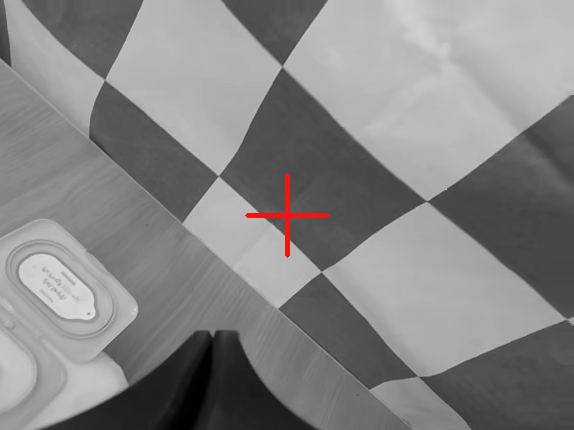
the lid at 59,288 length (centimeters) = 10.8
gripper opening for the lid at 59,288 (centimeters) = 6.6
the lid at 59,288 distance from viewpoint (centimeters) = 28.6
